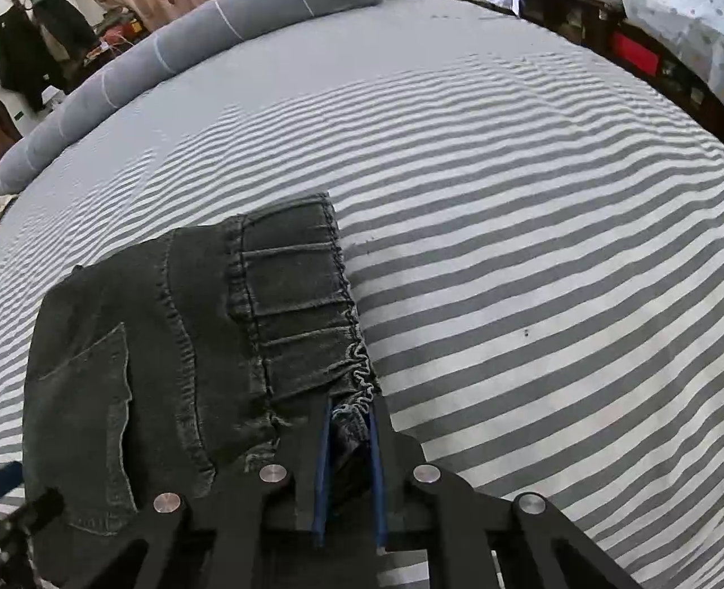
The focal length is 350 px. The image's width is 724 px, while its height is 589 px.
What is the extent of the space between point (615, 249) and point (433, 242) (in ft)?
0.368

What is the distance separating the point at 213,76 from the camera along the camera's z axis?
539mm

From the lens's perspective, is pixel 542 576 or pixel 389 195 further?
pixel 389 195

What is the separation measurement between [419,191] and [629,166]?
0.592 ft

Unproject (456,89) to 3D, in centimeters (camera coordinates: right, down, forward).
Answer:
(9.7, -20.7, 29.7)

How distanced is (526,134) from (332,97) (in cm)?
20.7

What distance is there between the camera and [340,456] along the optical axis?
0.362ft

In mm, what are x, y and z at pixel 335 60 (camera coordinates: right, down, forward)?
(-35, -339, 417)

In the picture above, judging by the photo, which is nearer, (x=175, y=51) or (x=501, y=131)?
(x=501, y=131)

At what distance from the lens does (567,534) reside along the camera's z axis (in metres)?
0.050

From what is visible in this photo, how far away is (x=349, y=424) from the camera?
0.111 metres

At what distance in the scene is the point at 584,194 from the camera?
0.191 meters

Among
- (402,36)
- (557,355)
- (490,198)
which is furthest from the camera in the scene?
(402,36)

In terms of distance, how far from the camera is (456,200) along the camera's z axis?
0.205 m

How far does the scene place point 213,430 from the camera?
124mm

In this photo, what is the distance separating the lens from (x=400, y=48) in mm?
409

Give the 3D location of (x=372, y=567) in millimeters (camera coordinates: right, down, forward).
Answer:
(5, 106, 104)

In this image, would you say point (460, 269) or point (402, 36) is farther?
point (402, 36)

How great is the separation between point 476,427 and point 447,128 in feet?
0.745

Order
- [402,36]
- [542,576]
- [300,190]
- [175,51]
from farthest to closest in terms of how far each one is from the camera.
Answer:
1. [175,51]
2. [402,36]
3. [300,190]
4. [542,576]

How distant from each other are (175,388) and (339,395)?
0.077 m

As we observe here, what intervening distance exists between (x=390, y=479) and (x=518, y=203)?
181mm

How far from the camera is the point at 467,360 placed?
148 mm
